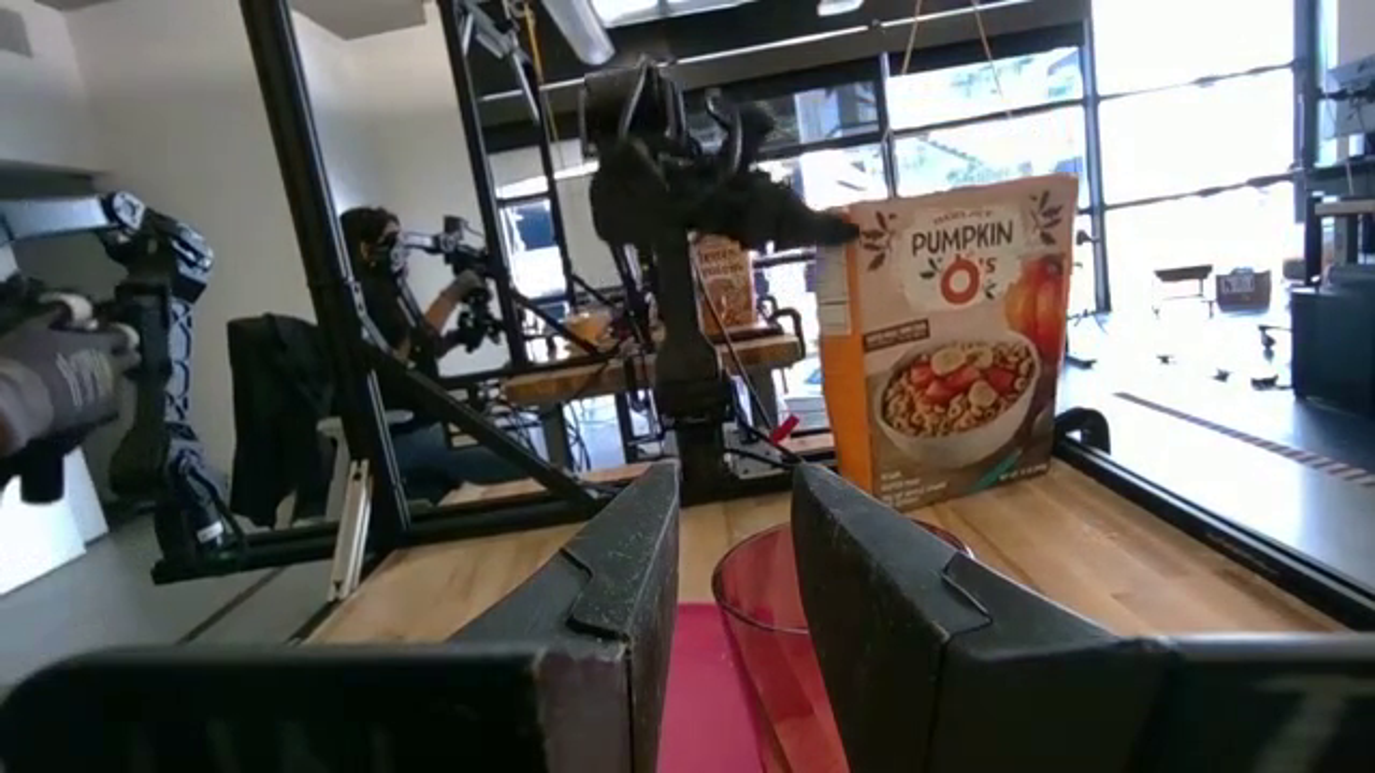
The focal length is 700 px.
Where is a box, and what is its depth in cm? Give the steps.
Position in the image: (942, 293)
Edges: (944, 195), (964, 495)
Apparent size = √((964 − 944)² + (495 − 195)²) = 301 px
Real size ≈ 27.4 cm
Distance from the camera = focal length × real size ÷ apparent size = 700 × 27.4 ÷ 301 = 63.7 cm
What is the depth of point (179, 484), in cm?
79.5
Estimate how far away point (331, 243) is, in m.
0.73
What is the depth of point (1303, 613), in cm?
42.2
